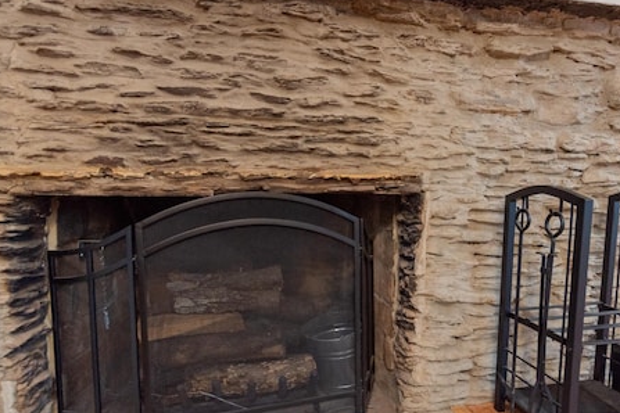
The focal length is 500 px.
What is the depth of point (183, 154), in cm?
120.8
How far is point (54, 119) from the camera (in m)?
1.140
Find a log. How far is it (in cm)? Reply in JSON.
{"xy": [214, 349], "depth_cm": 134.3}
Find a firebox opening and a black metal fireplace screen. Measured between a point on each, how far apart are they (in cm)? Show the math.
Firebox opening: pixel (248, 318), depth ≈ 135.7 cm
Black metal fireplace screen: pixel (212, 326), depth ≈ 134.1 cm
Offset across the image ≈ 9.6 cm
Depth offset = 135.7 − 134.1 = 1.6 cm
Straight-line distance = √(offset across the image² + depth offset²) = √(9.6² + 1.6²) = 9.7 cm
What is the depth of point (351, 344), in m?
1.416
